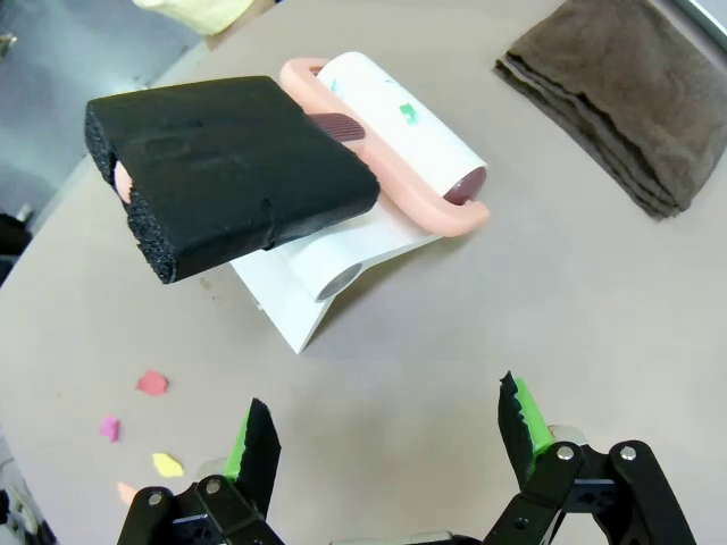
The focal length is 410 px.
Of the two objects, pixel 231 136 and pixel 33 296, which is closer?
pixel 231 136

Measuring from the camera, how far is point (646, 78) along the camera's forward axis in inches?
8.66

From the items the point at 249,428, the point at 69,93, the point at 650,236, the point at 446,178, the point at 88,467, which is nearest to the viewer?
the point at 249,428

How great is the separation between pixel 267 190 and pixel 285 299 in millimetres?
104

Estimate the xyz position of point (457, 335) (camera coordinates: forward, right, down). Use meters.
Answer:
(0.234, 0.050, 0.024)

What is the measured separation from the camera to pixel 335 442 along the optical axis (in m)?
0.237

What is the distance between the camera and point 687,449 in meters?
0.205

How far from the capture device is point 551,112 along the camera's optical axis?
0.238m

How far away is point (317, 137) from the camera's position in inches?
5.98

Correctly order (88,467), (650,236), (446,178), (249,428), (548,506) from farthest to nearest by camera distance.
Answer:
(88,467), (650,236), (446,178), (249,428), (548,506)

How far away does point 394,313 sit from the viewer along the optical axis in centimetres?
24.0

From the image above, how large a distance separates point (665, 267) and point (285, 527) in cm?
30.1

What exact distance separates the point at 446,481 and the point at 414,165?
0.590 ft

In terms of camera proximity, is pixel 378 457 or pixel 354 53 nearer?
pixel 354 53

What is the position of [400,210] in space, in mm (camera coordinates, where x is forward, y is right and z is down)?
(182, 13, -37)

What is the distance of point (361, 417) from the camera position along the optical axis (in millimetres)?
237

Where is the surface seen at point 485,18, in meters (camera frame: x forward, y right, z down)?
(0.252, 0.086, -0.206)

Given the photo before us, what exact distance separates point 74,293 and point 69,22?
1.906 m

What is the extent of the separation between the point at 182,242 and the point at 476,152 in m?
0.198

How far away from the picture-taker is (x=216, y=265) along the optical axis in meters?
0.116

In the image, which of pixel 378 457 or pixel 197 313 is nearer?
pixel 378 457

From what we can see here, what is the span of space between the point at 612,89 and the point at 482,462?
0.260m

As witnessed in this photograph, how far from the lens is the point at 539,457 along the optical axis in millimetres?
94
